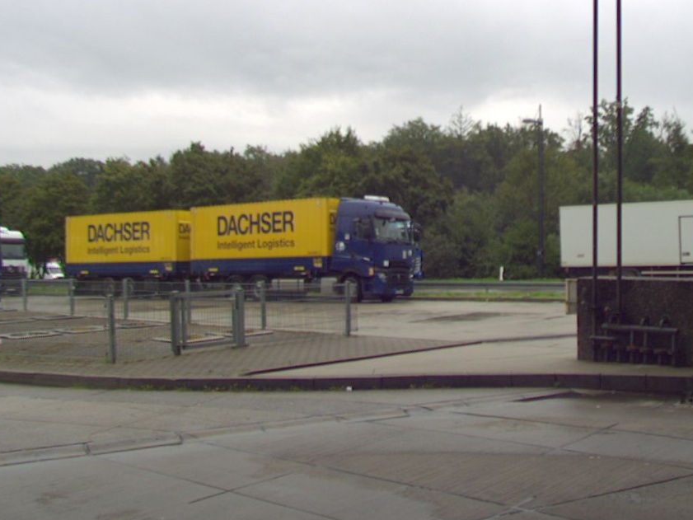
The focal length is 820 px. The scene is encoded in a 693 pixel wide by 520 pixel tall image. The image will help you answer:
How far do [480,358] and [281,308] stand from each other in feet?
12.0

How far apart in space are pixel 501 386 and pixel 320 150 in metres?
46.5

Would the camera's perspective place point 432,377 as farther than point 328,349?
No

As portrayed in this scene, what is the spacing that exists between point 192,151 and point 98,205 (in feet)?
27.4

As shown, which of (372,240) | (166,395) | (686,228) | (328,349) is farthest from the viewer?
(686,228)

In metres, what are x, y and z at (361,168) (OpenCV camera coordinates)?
(1.01, -5.79, 53.64)

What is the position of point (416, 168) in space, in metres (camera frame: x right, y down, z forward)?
(4.71, -5.91, 54.53)

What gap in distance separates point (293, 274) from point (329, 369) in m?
22.5

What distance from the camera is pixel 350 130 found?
5727 cm

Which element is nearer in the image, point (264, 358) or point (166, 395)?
point (166, 395)

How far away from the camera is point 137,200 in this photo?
209ft

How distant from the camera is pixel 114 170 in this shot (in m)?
65.6

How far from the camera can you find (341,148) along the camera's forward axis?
57.0 meters

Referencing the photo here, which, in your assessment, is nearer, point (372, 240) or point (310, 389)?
point (310, 389)

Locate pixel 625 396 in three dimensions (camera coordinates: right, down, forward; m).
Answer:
(3.16, 1.51, 9.09)

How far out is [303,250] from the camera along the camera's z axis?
32.5 meters

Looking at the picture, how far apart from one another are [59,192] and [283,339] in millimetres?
60734

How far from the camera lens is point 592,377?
9.24m

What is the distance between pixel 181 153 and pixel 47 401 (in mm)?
58193

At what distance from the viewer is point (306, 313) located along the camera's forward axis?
13.7 m

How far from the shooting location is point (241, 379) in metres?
9.83

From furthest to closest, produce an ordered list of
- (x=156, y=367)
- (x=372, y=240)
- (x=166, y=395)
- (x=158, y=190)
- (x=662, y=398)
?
(x=158, y=190) → (x=372, y=240) → (x=156, y=367) → (x=166, y=395) → (x=662, y=398)

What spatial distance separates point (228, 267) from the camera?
35081 mm
